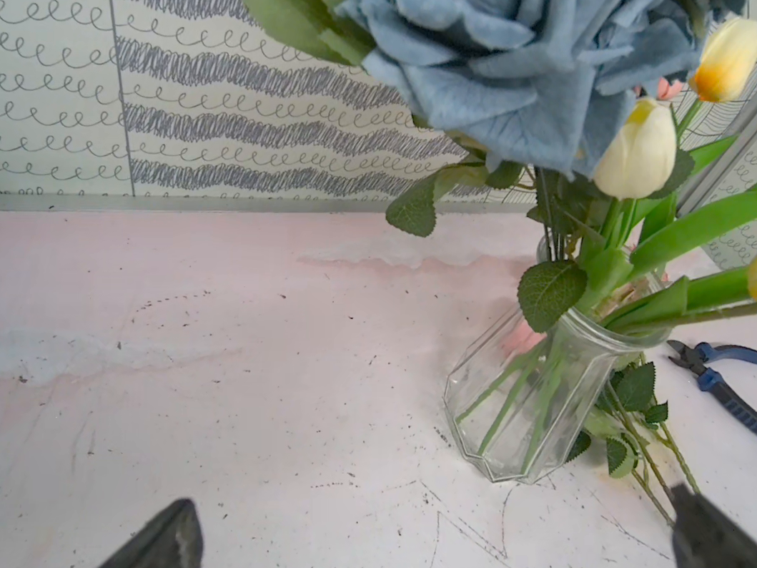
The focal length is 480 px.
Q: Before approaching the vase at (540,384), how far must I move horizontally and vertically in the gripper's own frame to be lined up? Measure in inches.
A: Move 2.7 in to the right and 5.1 in down.
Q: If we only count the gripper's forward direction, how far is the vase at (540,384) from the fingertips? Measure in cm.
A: 18.7 cm ahead.
